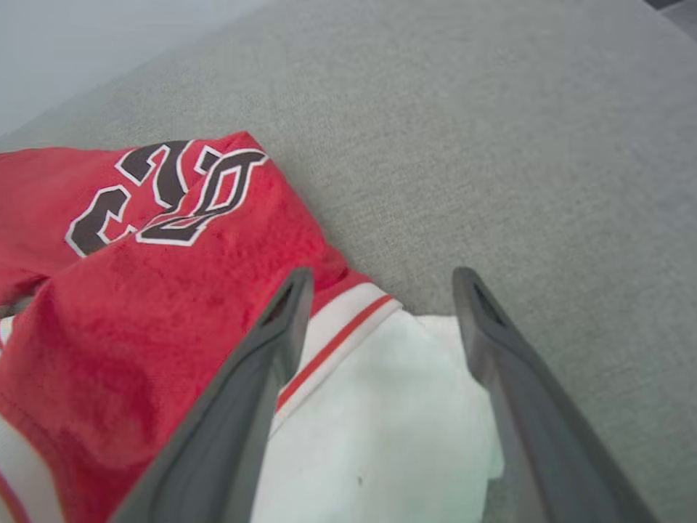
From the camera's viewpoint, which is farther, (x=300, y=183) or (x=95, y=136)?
(x=95, y=136)

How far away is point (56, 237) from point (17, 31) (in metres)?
0.44

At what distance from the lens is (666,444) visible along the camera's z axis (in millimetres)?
108

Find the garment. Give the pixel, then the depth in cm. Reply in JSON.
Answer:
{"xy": [131, 311], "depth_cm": 14.9}

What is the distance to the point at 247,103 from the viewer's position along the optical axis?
0.798 ft

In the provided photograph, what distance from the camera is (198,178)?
0.595 feet

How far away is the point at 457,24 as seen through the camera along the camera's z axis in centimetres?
22.2

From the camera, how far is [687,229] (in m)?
0.13

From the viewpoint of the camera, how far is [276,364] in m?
0.08

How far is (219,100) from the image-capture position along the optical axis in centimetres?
25.5

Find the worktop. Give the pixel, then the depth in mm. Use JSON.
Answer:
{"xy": [567, 182], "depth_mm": 154}

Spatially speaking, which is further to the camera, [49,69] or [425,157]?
[49,69]

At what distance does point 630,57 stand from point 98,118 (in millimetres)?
382

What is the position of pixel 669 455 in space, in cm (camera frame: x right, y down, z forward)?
(10.8, 6.6, 10.7)

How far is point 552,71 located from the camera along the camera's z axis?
18.2cm

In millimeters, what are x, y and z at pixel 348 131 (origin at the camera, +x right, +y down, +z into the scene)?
(0, -76, 206)

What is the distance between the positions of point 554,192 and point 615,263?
0.04 metres

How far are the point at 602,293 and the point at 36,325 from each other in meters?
0.23

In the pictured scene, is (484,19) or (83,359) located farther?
(484,19)
